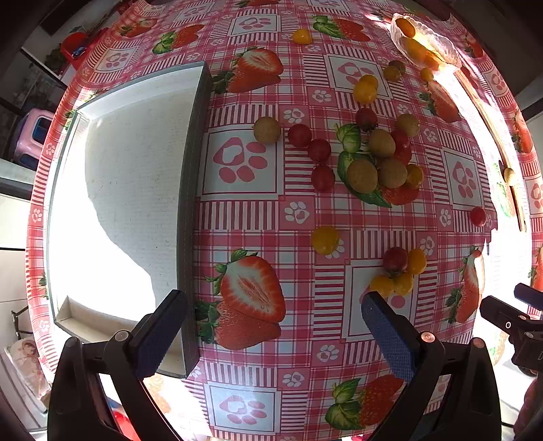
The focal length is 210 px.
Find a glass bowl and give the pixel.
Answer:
[424,44]

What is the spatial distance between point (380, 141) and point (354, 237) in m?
0.09

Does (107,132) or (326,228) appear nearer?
(326,228)

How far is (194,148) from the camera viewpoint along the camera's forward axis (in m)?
0.16

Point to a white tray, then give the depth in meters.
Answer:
(136, 204), 0.175 meters

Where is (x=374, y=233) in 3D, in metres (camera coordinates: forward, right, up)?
(0.166, 0.088, -0.003)

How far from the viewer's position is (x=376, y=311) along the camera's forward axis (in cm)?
8.6

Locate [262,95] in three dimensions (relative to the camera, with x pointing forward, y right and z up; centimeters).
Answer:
(18.2, -1.1, 13.7)

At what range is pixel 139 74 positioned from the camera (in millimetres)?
196

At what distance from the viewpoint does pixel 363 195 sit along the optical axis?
0.17 meters

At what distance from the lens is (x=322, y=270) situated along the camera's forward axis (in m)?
0.17

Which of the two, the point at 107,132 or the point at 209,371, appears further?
the point at 107,132

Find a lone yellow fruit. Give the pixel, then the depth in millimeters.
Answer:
(325,240), 152 millimeters

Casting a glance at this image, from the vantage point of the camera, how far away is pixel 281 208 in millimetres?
171

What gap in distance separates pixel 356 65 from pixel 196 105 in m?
0.20

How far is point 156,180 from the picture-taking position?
17.6cm

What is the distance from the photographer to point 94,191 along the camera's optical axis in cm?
17.9

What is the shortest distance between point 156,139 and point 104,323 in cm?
21.5

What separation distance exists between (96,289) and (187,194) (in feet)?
0.55
